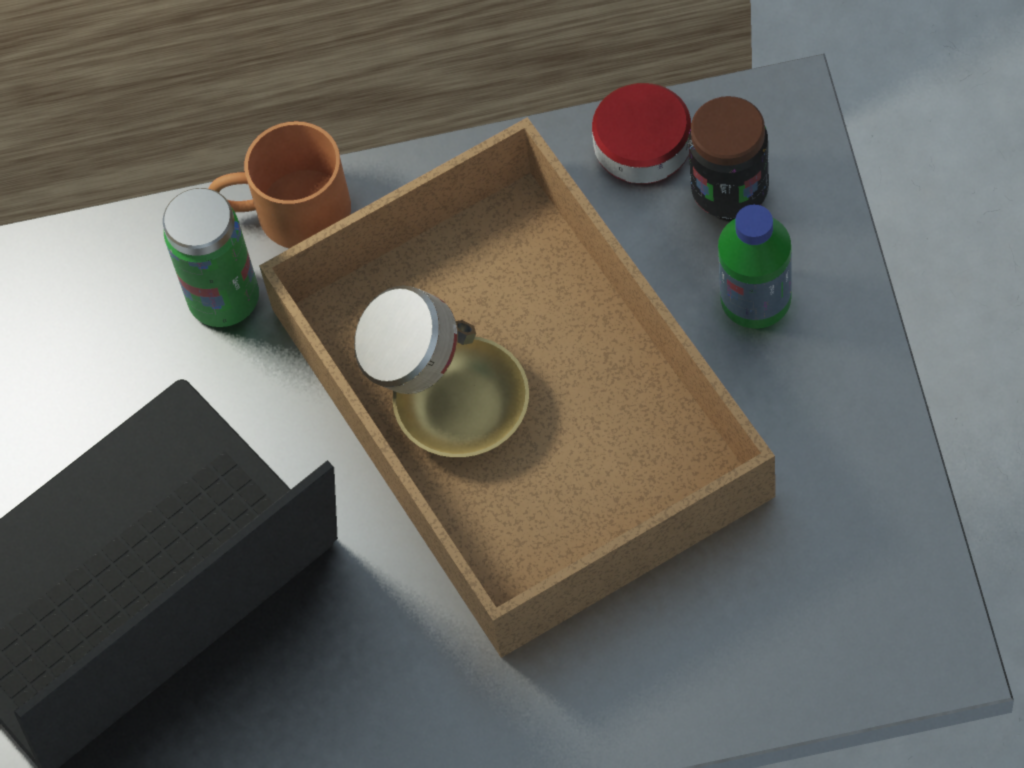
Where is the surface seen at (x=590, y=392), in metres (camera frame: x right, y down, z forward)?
(0.065, 0.007, 2.598)

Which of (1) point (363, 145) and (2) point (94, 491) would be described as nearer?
(2) point (94, 491)

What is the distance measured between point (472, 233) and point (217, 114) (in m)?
0.669

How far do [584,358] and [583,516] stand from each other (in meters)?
0.145

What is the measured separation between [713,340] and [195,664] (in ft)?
1.659

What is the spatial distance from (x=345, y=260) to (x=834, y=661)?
21.24 inches

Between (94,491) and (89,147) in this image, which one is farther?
(89,147)

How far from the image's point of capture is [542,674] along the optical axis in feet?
8.161

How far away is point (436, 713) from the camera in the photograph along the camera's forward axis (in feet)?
8.134

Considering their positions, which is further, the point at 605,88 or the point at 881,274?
the point at 605,88

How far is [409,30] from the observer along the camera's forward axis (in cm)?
320.4

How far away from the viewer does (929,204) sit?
11.533 feet

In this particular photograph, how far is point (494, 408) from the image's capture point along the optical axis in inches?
102.10

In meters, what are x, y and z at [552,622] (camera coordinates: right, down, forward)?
(0.032, 0.190, 2.497)

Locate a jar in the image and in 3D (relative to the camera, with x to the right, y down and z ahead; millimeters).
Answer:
(210, 257), at (-245, -103, 2554)

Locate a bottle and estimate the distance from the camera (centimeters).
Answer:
(755, 268), 253.5 centimeters

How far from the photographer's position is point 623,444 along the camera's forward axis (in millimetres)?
2573

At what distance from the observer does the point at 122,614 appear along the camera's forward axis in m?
2.527

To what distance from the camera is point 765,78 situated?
273.0 cm
